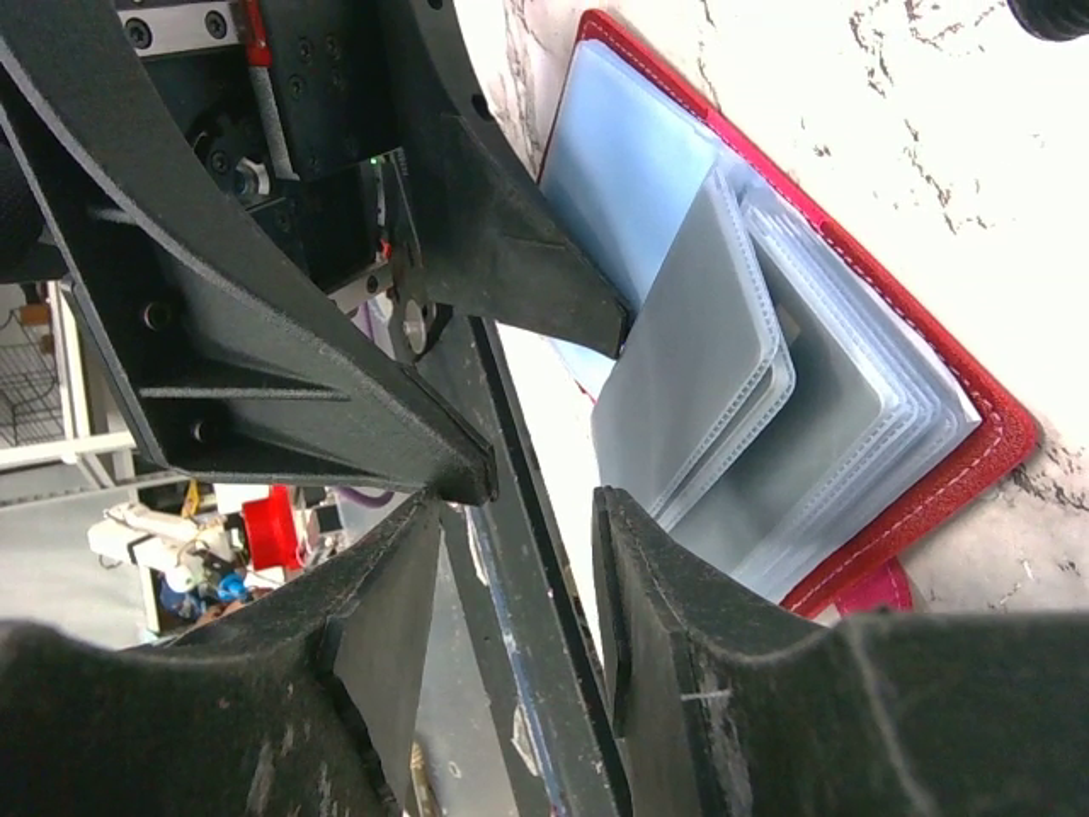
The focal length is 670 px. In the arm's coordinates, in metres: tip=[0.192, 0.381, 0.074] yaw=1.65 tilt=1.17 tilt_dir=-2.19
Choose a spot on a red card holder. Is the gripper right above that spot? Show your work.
Red card holder: at (1004, 438)
Going straight down, the gripper lands at: (655, 473)
Error right in the picture ≈ 0.068 m
Error up in the picture ≈ 0.023 m
Picture right, in the arm's axes = (cos(yaw), sin(yaw)) = (cos(1.65), sin(1.65)) = (-0.079, 0.997)
Picture up, in the arm's axes = (-sin(yaw), cos(yaw)) = (-0.997, -0.079)
Move = error right × picture right + error up × picture up = 0.068 × (-0.079, 0.997) + 0.023 × (-0.997, -0.079) = (-0.028, 0.066) m
Target = tip + move = (0.192, 0.381) + (-0.028, 0.066) = (0.164, 0.447) m
Distance to move = √((-0.028)² + 0.066²) = 0.072 m
Lined up (within 0.02 m)? 0.072 ≥ 0.02, so no
